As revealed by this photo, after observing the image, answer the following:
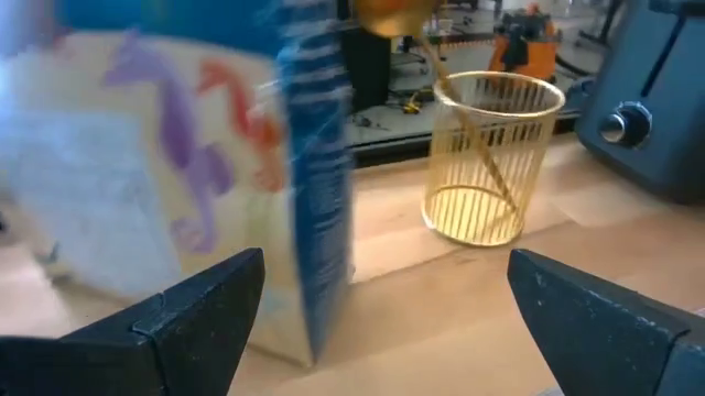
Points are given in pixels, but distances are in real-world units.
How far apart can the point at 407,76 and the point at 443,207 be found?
3.005m

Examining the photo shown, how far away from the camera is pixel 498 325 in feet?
0.669

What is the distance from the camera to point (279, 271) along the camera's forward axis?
0.457ft

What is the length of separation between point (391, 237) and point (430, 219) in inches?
1.42

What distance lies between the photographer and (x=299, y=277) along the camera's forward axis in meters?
0.139

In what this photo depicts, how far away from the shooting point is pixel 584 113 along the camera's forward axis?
345mm

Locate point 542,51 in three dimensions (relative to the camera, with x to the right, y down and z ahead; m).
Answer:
(1.307, -1.054, 2.481)

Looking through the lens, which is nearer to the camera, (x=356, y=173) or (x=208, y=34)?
(x=208, y=34)

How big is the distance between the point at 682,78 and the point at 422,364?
28.1 cm

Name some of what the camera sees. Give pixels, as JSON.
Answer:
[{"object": "gold wire holder", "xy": [488, 160]}]

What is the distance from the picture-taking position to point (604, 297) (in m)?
0.073

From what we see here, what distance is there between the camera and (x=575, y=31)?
3.643 metres

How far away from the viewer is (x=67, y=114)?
132 mm

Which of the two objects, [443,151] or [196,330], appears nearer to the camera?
[196,330]

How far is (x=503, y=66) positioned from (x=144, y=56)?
114.52 inches

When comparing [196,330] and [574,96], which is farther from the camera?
[574,96]

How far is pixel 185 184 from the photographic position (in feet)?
0.436

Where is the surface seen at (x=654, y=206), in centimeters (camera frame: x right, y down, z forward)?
(24.7, 0.4, 29.2)
